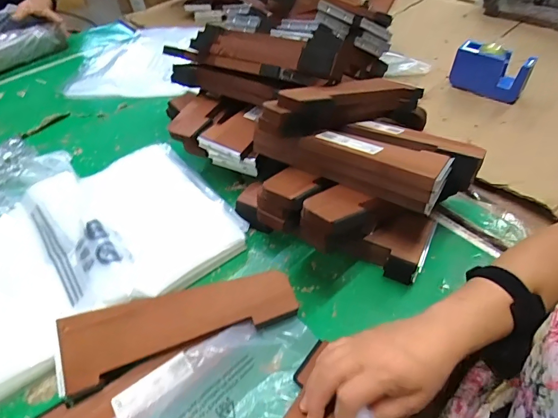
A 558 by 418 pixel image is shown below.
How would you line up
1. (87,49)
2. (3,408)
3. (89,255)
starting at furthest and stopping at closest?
(87,49), (89,255), (3,408)

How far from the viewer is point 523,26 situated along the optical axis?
35.17 inches

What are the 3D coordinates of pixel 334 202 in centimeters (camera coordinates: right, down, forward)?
(6.1, -0.8, 41.2)

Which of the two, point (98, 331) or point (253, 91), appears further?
point (253, 91)

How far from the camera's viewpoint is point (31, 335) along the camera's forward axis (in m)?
0.45

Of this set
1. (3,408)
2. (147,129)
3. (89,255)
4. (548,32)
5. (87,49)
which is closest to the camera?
(3,408)

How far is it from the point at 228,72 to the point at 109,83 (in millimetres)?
433

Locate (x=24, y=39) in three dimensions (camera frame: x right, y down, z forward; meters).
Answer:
(-0.587, -0.393, 0.891)

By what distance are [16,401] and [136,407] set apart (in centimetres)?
13.8

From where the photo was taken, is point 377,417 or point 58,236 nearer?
point 377,417

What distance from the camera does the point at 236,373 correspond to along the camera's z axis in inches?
15.73

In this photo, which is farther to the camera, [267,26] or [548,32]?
[548,32]

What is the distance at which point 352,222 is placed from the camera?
0.39 metres

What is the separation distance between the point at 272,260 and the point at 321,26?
1.258 ft

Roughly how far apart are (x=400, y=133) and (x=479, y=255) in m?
0.19

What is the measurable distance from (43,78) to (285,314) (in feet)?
2.71

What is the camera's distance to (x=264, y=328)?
42.9 cm

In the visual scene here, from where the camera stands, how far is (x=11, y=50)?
0.88 m

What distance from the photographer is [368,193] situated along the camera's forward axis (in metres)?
0.43

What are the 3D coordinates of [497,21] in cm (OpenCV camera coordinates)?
(53.0, -45.4, 90.8)

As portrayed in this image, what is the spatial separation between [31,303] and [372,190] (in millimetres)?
423

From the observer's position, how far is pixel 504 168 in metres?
0.57

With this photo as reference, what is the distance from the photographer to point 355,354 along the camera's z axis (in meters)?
0.34
